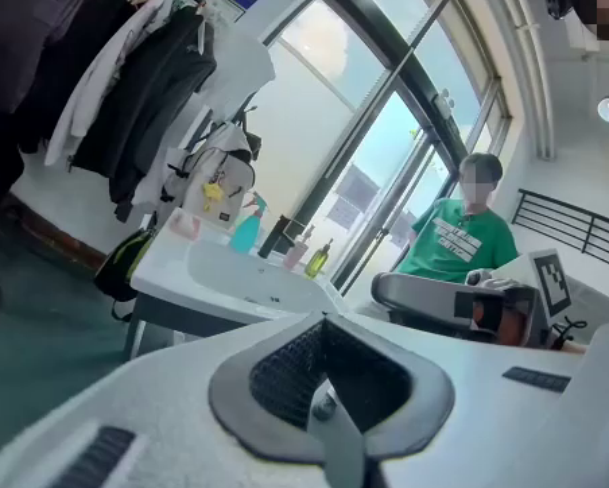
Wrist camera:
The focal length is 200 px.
### What's the depth to the spot at 361,267 in metres?
2.16m

### Range to the spot at 369,194 in metres?
1.84m

### In this image, which is closer: the spot at 263,136 or the spot at 364,130?
the spot at 263,136

### Tell me how far into the scene the spot at 166,299 sits, measured from the camera. Use metres.
0.37m

